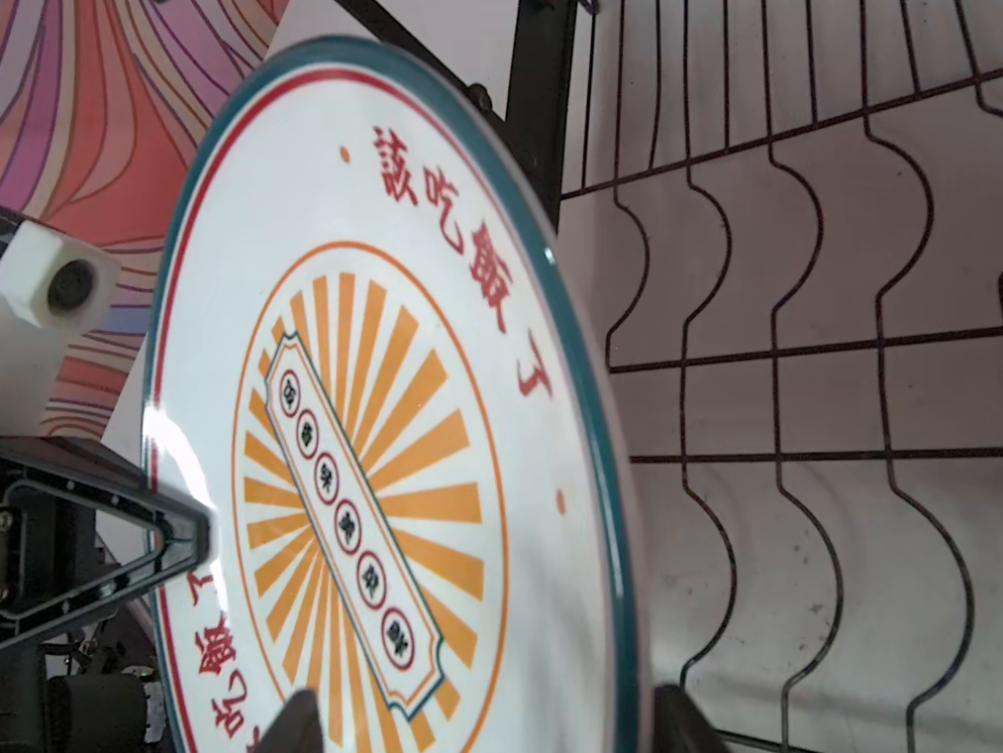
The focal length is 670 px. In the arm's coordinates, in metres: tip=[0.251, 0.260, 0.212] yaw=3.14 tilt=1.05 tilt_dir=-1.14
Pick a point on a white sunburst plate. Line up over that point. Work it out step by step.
White sunburst plate: pixel (376, 401)
Spot straight below the gripper: (540, 718)
Offset right in the picture ≈ -0.040 m
Offset up in the picture ≈ 0.060 m
Picture right, in the arm's axes = (cos(yaw), sin(yaw)) = (cos(3.14), sin(3.14)) = (-1.000, 0.002)
Picture up, in the arm's axes = (-sin(yaw), cos(yaw)) = (-0.002, -1.000)
Move = offset right × picture right + offset up × picture up = -0.040 × (-1.000, 0.002) + 0.060 × (-0.002, -1.000) = (0.040, -0.060) m
Target = tip + move = (0.251, 0.260) + (0.040, -0.060) = (0.291, 0.200) m
Distance to move = √(0.040² + (-0.060)²) = 0.072 m
Lined up before moving (within 0.02 m)? 0.072 ≥ 0.02, so no
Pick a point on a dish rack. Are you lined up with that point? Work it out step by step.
Dish rack: pixel (825, 120)
Spot straight below the gripper: (540, 718)
Offset right in the picture ≈ 0.059 m
Offset up in the picture ≈ 0.193 m
Picture right, in the arm's axes = (cos(yaw), sin(yaw)) = (cos(3.14), sin(3.14)) = (-1.000, 0.002)
Picture up, in the arm's axes = (-sin(yaw), cos(yaw)) = (-0.002, -1.000)
Move = offset right × picture right + offset up × picture up = 0.059 × (-1.000, 0.002) + 0.193 × (-0.002, -1.000) = (-0.059, -0.193) m
Target = tip + move = (0.251, 0.260) + (-0.059, -0.193) = (0.192, 0.067) m
Distance to move = √((-0.059)² + (-0.193)²) = 0.202 m
Lined up (within 0.02 m)? 0.202 ≥ 0.02, so no
